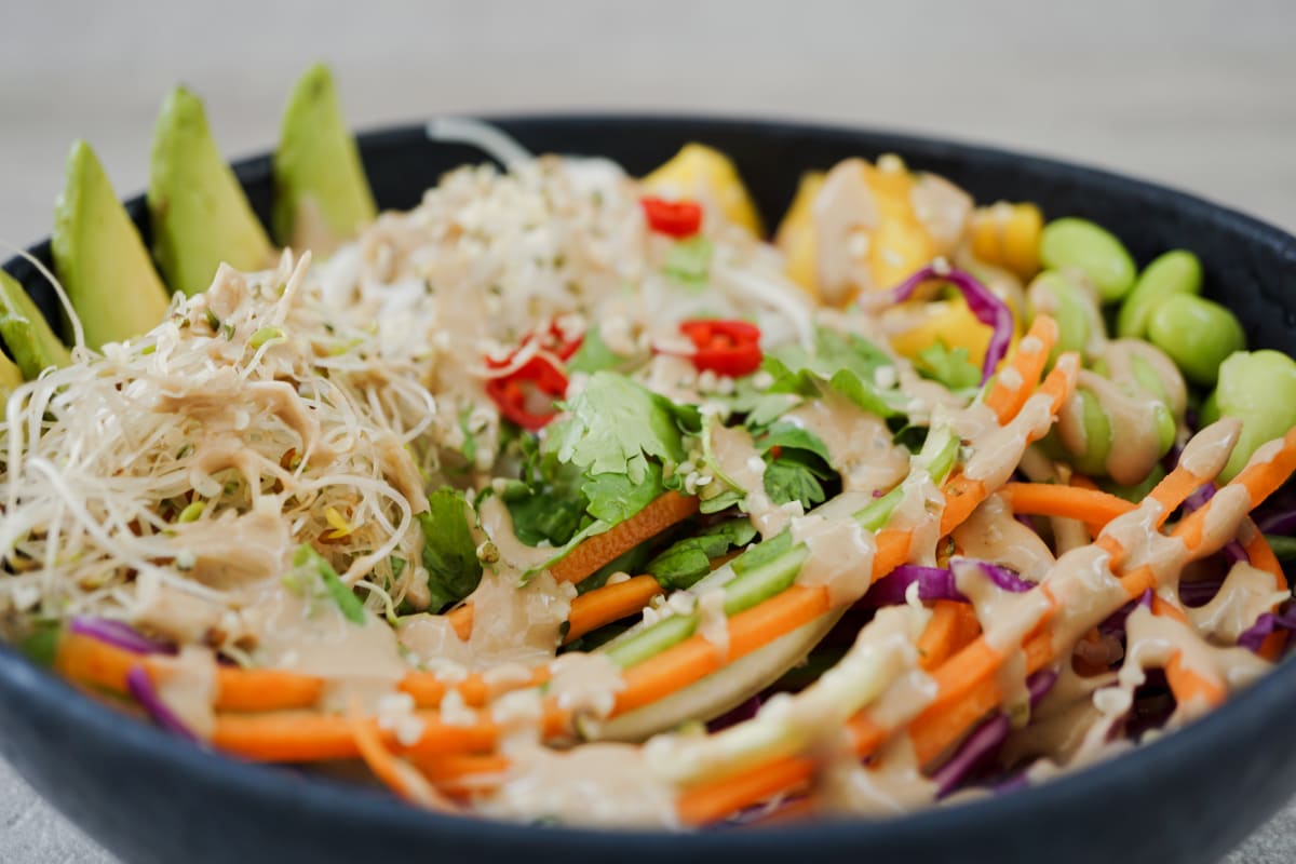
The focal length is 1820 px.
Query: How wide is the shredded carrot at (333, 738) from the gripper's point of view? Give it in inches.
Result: 0.2 in
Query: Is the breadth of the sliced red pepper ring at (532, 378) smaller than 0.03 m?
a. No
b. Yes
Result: b
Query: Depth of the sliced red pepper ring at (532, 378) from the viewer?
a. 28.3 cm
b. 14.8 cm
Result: a
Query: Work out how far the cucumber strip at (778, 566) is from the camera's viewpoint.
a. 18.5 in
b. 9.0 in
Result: b
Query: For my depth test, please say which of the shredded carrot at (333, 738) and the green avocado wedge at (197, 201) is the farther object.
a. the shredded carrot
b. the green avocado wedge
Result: b
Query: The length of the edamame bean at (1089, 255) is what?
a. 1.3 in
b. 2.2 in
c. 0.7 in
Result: c
